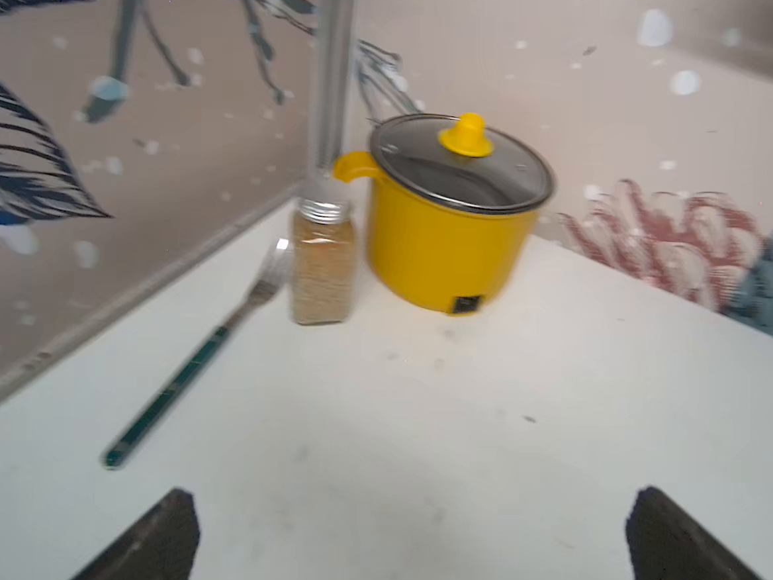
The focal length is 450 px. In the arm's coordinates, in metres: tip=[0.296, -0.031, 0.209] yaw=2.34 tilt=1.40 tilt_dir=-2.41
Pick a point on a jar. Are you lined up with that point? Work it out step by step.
Jar: pixel (323, 261)
Spot straight below the gripper: below the picture
Offset right in the picture ≈ -0.040 m
Offset up in the picture ≈ 0.229 m
Picture right, in the arm's axes = (cos(yaw), sin(yaw)) = (cos(2.34), sin(2.34)) = (-0.696, 0.718)
Picture up, in the arm's axes = (-sin(yaw), cos(yaw)) = (-0.718, -0.696)
Move = offset right × picture right + offset up × picture up = -0.040 × (-0.696, 0.718) + 0.229 × (-0.718, -0.696) = (-0.137, -0.188) m
Target = tip + move = (0.296, -0.031) + (-0.137, -0.188) = (0.159, -0.219) m
Distance to move = √((-0.137)² + (-0.188)²) = 0.233 m
Lined up (within 0.02 m)? 0.233 ≥ 0.02, so no
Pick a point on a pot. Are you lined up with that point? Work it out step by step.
Pot: pixel (445, 226)
Spot straight below the gripper: below the picture
Offset right in the picture ≈ 0.051 m
Offset up in the picture ≈ 0.258 m
Picture right, in the arm's axes = (cos(yaw), sin(yaw)) = (cos(2.34), sin(2.34)) = (-0.696, 0.718)
Picture up, in the arm's axes = (-sin(yaw), cos(yaw)) = (-0.718, -0.696)
Move = offset right × picture right + offset up × picture up = 0.051 × (-0.696, 0.718) + 0.258 × (-0.718, -0.696) = (-0.221, -0.143) m
Target = tip + move = (0.296, -0.031) + (-0.221, -0.143) = (0.075, -0.174) m
Distance to move = √((-0.221)² + (-0.143)²) = 0.263 m
Lined up (within 0.02 m)? 0.263 ≥ 0.02, so no
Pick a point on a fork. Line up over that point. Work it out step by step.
Fork: pixel (218, 336)
Spot straight below the gripper: below the picture
Offset right in the picture ≈ -0.113 m
Offset up in the picture ≈ 0.205 m
Picture right, in the arm's axes = (cos(yaw), sin(yaw)) = (cos(2.34), sin(2.34)) = (-0.696, 0.718)
Picture up, in the arm's axes = (-sin(yaw), cos(yaw)) = (-0.718, -0.696)
Move = offset right × picture right + offset up × picture up = -0.113 × (-0.696, 0.718) + 0.205 × (-0.718, -0.696) = (-0.069, -0.224) m
Target = tip + move = (0.296, -0.031) + (-0.069, -0.224) = (0.227, -0.255) m
Distance to move = √((-0.069)² + (-0.224)²) = 0.234 m
Lined up already (within 0.02 m)? 0.234 ≥ 0.02, so no
